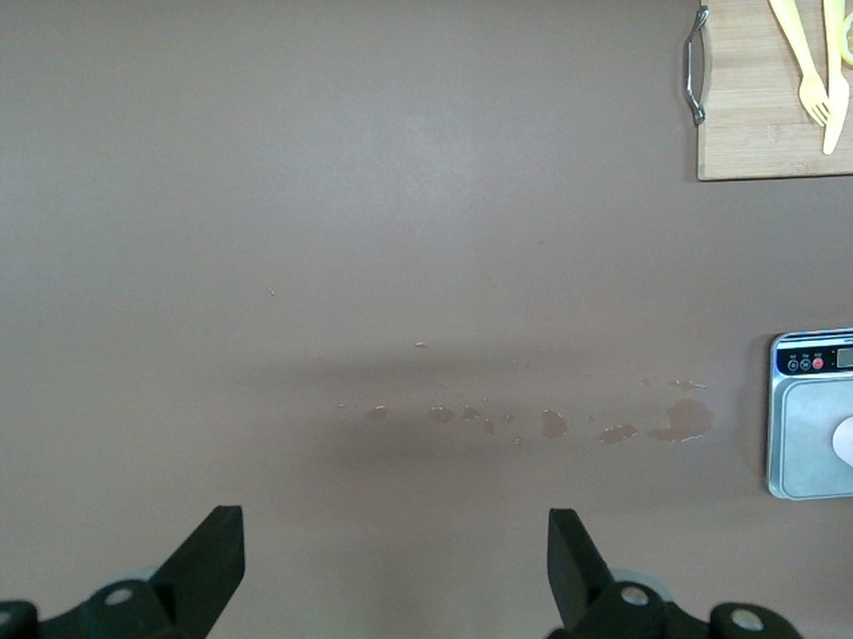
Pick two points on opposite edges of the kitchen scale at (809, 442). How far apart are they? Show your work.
Real size ≈ 19.5 cm
Edges: (810, 332), (810, 498)
Size in the image = 498 - 332 = 166 px
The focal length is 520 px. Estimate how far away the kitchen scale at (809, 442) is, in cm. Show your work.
Depth = focal length · real size / size in the image = 520 · 19.5 / 166 = 61.1 cm
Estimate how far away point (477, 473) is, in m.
0.62
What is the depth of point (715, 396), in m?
0.61
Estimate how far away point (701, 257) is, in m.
0.59
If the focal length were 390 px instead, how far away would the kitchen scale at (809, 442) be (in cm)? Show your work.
Depth = focal length · real size / size in the image = 390 · 19.5 / 166 = 45.8 cm
